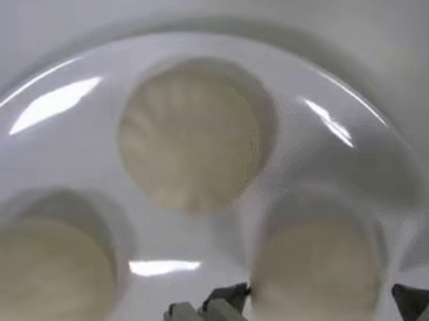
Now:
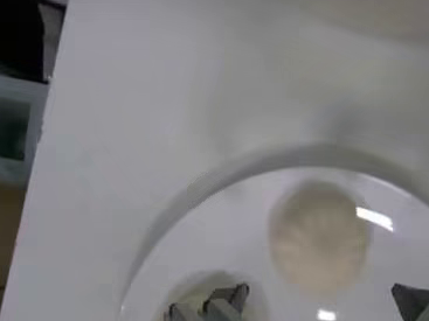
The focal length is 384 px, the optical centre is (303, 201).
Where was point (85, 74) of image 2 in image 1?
out of view
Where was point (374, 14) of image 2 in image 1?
out of view
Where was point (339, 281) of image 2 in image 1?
[236, 201]
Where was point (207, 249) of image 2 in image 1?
[43, 158]
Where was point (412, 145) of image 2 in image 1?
[337, 13]
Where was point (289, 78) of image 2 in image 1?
out of view
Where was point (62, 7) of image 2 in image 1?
out of view
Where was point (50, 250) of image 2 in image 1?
out of view
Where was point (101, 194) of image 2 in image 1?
out of view
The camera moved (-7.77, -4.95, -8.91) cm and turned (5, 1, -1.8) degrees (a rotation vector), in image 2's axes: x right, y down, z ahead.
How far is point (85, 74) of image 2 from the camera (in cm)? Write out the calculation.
Match in image 1: out of view, so can't triangulate
Estimated depth ≈ 32.2 cm
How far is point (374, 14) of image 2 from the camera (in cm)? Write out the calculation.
Match in image 1: out of view, so can't triangulate
Estimated depth ≈ 35.3 cm
